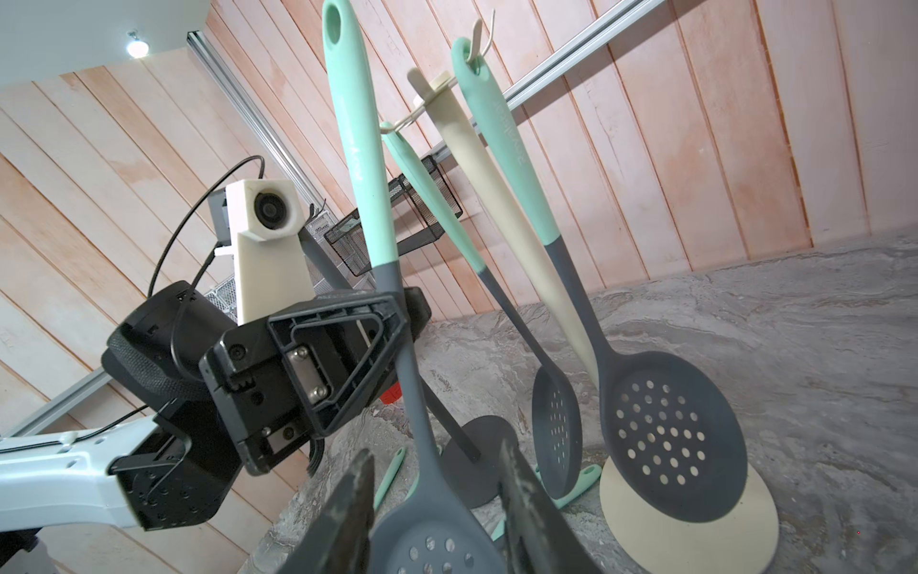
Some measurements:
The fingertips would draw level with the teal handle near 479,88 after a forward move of 12.5 centimetres.
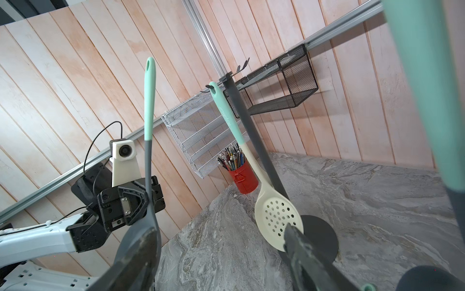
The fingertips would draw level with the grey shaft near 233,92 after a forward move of 23.6 centimetres.
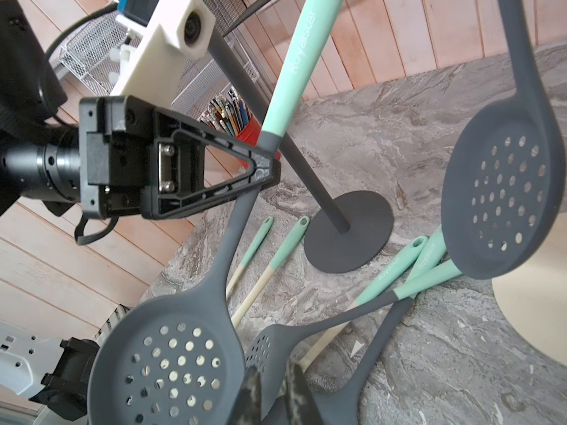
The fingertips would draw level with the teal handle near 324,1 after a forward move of 13.2 centimetres.
